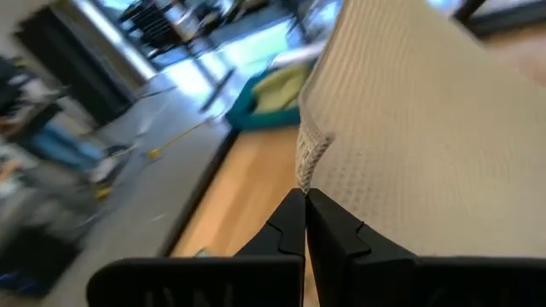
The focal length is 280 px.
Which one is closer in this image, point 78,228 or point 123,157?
point 78,228

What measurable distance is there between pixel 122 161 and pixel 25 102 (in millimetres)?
1039

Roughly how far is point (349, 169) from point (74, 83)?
16.798ft

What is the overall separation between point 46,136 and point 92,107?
1.688 metres

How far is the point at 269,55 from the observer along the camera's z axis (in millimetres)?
3256

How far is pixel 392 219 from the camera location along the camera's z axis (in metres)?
0.139

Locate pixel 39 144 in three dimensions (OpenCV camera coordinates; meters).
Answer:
(-2.385, -0.118, 2.761)

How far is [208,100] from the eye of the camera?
3.274 meters

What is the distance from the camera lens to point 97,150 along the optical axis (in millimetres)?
3341

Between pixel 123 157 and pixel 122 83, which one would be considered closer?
pixel 123 157

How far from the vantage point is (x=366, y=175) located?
0.449 feet

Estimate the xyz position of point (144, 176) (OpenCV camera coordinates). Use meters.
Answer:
(-1.328, 0.202, 2.790)

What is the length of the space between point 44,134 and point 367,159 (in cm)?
356.2

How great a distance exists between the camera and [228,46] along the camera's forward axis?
4.111 m

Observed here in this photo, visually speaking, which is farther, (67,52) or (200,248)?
(67,52)

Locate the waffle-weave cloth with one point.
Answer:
(409, 146)

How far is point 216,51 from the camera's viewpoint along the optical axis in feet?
13.499

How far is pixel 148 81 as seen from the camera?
487.3cm
